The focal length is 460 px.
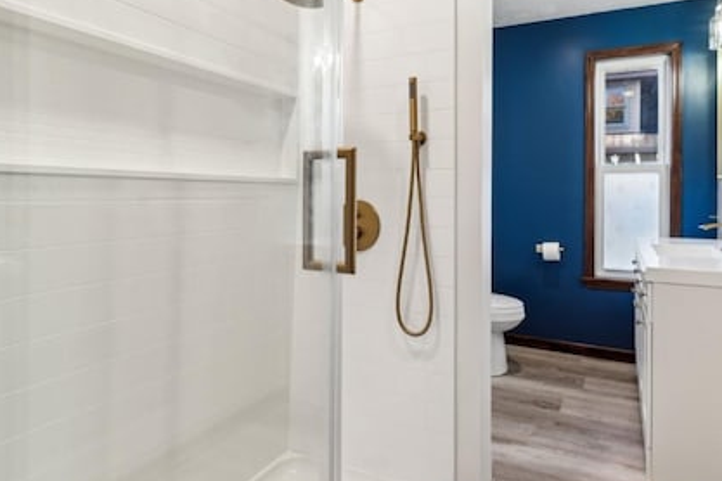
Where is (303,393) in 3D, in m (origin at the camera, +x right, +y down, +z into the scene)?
(-0.15, 0.42, 1.34)

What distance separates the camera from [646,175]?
9.78 ft

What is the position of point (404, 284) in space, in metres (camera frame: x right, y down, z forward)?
(0.17, 0.16, 1.74)

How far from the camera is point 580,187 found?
123 inches

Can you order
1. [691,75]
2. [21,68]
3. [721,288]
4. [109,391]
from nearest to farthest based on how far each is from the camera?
[21,68] < [109,391] < [721,288] < [691,75]

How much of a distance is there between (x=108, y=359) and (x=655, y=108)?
3.40m

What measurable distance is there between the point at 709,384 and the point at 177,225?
1.95 meters

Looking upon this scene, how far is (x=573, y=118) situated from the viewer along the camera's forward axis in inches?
122

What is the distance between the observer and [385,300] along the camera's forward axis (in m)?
1.79

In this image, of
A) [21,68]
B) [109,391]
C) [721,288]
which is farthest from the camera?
[721,288]

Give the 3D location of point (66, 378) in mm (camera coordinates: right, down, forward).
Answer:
(-696, 324, 1246)

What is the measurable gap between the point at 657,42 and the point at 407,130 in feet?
7.62

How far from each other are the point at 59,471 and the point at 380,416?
98 centimetres

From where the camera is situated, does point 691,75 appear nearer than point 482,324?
No

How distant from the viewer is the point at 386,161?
1734mm

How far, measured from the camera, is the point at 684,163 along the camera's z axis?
2.78 metres

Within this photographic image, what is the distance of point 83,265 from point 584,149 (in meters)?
3.02

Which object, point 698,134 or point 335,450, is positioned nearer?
point 335,450

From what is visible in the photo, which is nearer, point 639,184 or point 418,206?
point 418,206

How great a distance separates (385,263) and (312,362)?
0.60 metres

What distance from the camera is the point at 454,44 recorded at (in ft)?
5.07

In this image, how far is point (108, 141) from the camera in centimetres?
127

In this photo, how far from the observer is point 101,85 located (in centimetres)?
124
